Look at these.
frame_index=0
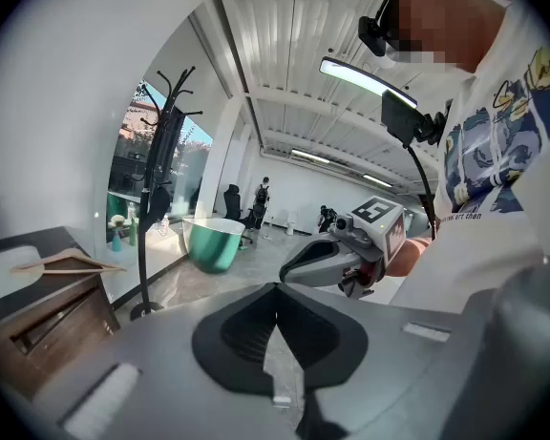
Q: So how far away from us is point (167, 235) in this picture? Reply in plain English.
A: Approximately 1.33 m.
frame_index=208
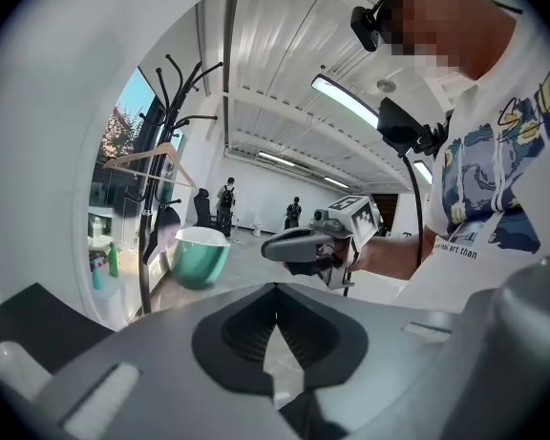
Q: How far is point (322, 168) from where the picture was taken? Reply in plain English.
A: Close to 4.01 m.
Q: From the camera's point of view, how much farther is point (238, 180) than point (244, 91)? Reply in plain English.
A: 2.45 m.
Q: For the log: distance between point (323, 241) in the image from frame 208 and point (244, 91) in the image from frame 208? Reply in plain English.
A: Straight line: 2.56 m.
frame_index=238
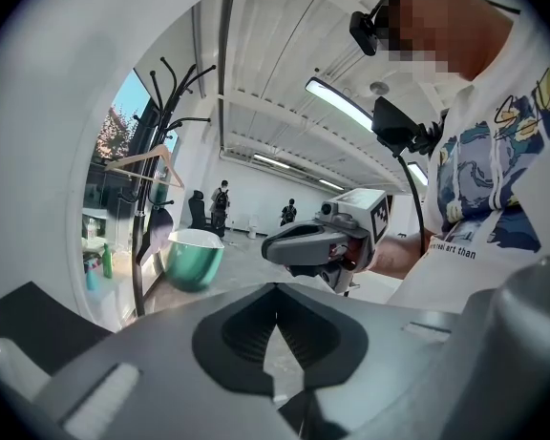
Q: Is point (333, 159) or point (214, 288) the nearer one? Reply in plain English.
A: The nearer one is point (214, 288).
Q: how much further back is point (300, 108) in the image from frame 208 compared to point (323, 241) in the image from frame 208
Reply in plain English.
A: I'd say 1.75 m.
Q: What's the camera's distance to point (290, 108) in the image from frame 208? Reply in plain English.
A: Depth: 1.97 m.
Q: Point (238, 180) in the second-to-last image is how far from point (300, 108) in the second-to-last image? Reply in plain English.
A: Straight line: 2.75 m.
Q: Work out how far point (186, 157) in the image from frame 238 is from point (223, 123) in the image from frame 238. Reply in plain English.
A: roughly 1.34 m
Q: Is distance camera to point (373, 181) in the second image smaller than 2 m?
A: no
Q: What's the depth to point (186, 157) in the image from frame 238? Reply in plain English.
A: I'd say 1.70 m.
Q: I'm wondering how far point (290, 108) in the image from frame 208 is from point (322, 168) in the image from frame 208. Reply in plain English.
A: roughly 2.36 m
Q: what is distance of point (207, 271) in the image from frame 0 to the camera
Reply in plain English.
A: Depth: 1.58 m.
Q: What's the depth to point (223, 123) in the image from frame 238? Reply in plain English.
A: I'd estimate 2.48 m.
